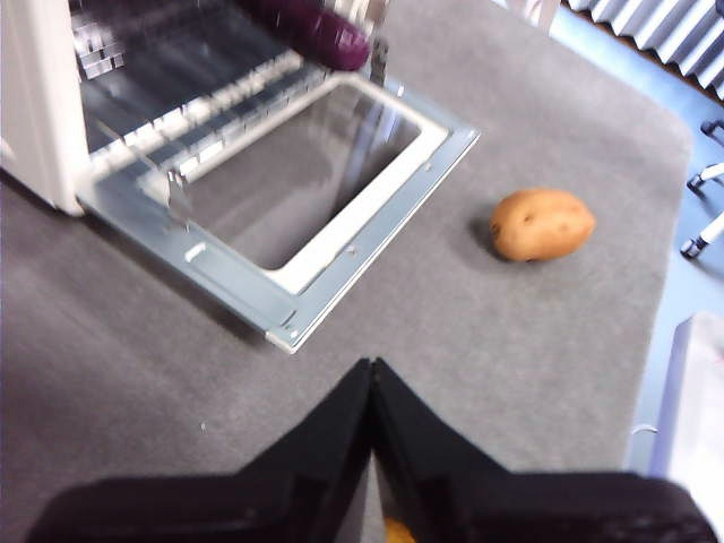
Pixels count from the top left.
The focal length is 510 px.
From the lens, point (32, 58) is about 22.8 cm away.
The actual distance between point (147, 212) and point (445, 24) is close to 51.5 cm.
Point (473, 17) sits 70.8 cm from the camera.
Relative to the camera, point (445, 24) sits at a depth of 67.0 cm.
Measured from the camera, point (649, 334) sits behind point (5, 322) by 16.6 cm.
